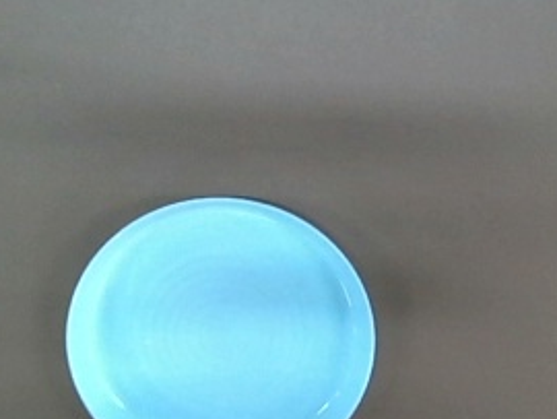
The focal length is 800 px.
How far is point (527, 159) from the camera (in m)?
0.483
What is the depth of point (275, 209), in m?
0.472
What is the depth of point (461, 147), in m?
0.478
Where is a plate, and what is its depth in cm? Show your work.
Pixel: (219, 323)
Edge pixels: (67, 339), (374, 339)
Apparent span = 374 - 67 = 307 px
Real span: about 18.7 cm
Depth = focal length * real span / apparent span = 800 * 18.7 / 307 = 48.7 cm
